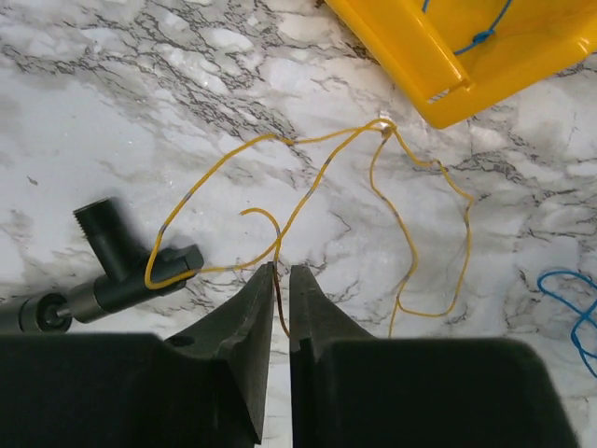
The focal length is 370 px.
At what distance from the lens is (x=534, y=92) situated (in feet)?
0.67

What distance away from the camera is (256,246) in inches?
8.74

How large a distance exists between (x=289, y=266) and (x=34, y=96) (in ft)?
0.55

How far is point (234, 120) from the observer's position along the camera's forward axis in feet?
0.66

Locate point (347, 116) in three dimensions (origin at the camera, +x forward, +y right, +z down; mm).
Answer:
(202, 26, -62)

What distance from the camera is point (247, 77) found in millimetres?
194

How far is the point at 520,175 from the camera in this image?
217mm

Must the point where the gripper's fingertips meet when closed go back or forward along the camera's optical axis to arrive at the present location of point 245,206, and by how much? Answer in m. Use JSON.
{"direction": "forward", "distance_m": 0.065}

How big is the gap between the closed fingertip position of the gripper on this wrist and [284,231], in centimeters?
7.3

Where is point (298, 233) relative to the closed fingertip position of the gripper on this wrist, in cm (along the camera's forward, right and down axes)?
(7.2, 0.5, -1.6)

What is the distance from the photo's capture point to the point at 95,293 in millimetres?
203

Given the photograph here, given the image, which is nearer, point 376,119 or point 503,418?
point 503,418

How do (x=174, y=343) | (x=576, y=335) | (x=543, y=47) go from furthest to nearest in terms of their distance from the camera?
1. (x=576, y=335)
2. (x=543, y=47)
3. (x=174, y=343)

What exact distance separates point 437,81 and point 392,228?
0.293 feet

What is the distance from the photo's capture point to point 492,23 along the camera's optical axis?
18.3 centimetres

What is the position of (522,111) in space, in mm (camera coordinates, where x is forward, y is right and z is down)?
(206, 126, -67)

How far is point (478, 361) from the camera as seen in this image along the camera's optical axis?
0.104 ft

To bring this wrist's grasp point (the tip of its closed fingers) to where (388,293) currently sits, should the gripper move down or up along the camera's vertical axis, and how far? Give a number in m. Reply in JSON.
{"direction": "down", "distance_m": 0.023}

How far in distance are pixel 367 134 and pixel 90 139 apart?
0.504ft

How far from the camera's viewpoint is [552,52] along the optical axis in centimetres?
13.0

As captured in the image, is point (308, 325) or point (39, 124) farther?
point (39, 124)

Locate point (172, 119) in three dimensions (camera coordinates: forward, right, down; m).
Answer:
(0.198, -0.070, -0.059)

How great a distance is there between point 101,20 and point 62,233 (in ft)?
0.39

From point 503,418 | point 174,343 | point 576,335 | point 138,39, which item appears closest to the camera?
point 503,418

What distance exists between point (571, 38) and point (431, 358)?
14.7 centimetres

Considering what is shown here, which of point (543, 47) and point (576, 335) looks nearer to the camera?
point (543, 47)

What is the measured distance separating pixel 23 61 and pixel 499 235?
0.28 metres
